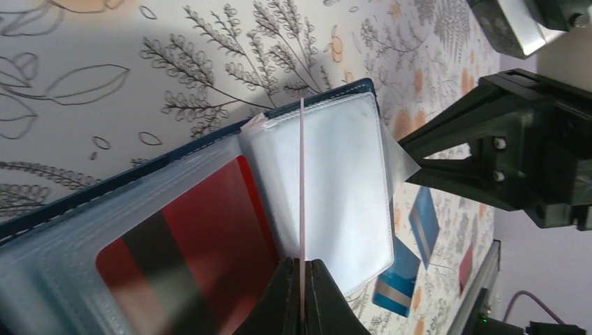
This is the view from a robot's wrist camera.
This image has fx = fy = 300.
the open card holder at [350, 196] range from camera ... 0.138 meters
camera-to-spot at pixel [576, 81] distance ... 0.152 meters
distance camera to the spot at pixel [481, 167] ... 0.192 meters
distance camera to the spot at pixel [165, 185] ... 0.084 meters
camera depth of the spot at pixel [193, 289] ... 0.088 meters
the spot at pixel [343, 174] z distance from camera ... 0.134 meters
the spot at pixel [567, 113] depth from viewpoint ... 0.144 meters
est. distance the spot at pixel [567, 113] to the open card holder at [350, 196] ... 0.113 meters
